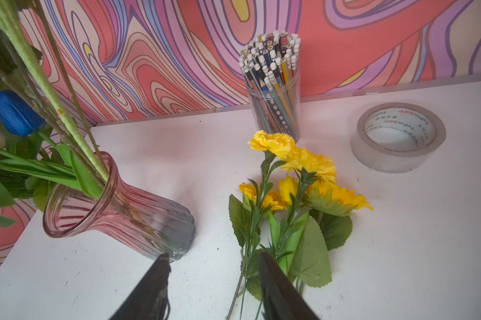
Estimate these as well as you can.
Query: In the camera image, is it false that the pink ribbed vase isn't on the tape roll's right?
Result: no
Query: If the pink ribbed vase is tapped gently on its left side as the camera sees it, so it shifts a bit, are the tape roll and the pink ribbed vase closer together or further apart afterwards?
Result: closer together
